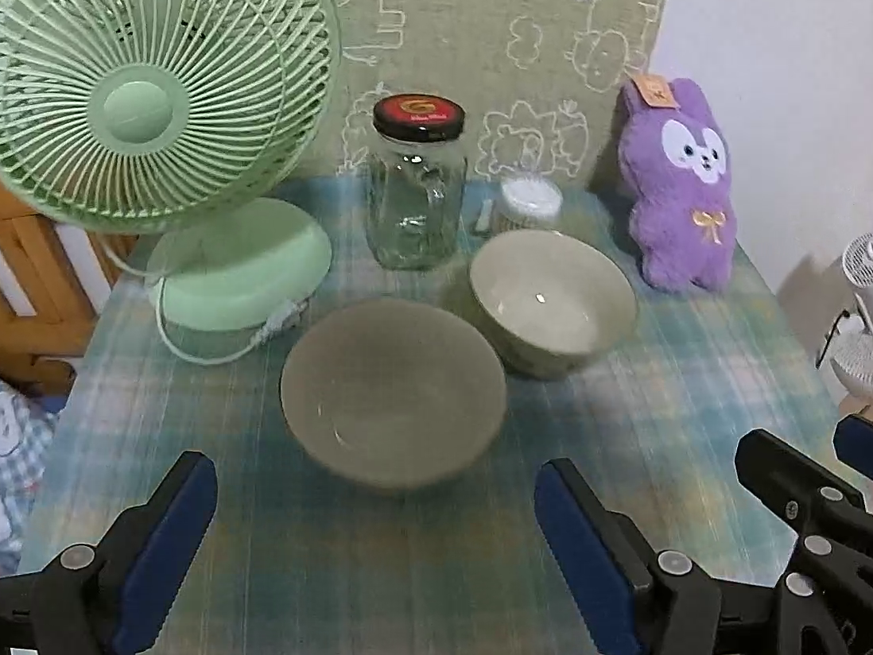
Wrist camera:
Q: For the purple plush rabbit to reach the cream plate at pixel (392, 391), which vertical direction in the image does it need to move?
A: Down
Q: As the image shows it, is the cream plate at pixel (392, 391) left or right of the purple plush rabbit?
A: Left
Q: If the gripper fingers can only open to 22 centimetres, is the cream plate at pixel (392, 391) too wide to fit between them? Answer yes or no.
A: No
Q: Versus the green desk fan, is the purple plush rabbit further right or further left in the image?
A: Right
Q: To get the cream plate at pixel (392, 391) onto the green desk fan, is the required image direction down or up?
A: Up
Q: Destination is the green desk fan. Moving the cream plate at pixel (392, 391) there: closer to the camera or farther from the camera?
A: Closer
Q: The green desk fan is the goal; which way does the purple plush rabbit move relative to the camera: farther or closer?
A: Closer
